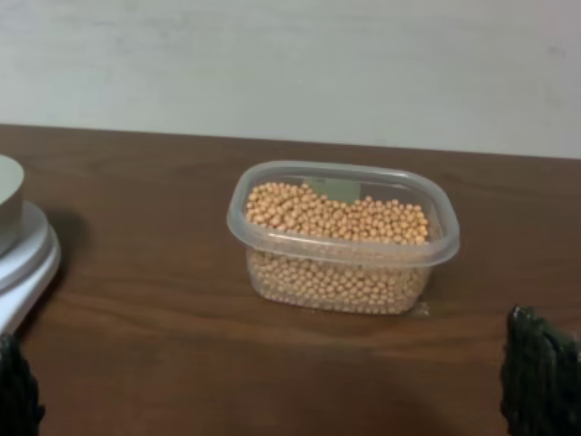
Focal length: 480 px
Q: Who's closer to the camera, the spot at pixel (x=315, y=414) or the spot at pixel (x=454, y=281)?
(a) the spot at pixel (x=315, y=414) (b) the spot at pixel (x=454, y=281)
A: (a) the spot at pixel (x=315, y=414)
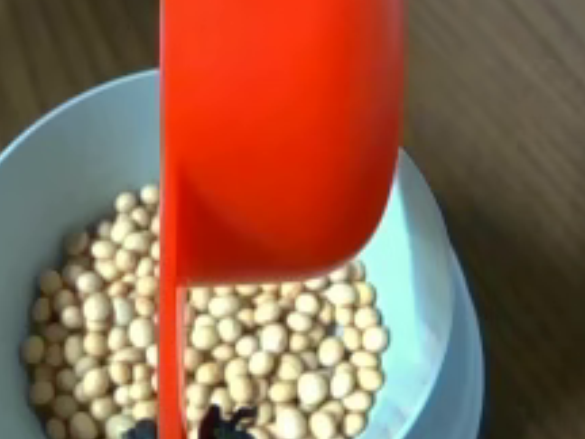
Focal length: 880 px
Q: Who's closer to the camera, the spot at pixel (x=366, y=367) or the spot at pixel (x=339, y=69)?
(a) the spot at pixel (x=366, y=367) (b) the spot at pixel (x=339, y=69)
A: (b) the spot at pixel (x=339, y=69)
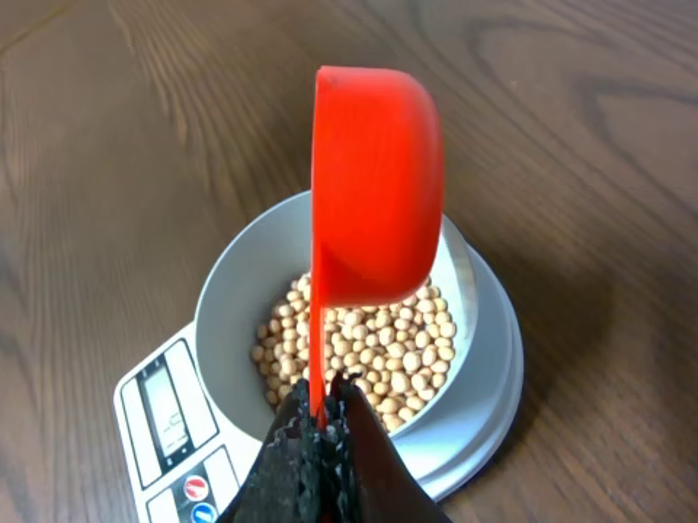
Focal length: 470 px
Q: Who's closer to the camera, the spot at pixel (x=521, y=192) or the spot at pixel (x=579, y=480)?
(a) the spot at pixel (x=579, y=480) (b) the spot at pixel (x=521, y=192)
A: (a) the spot at pixel (x=579, y=480)
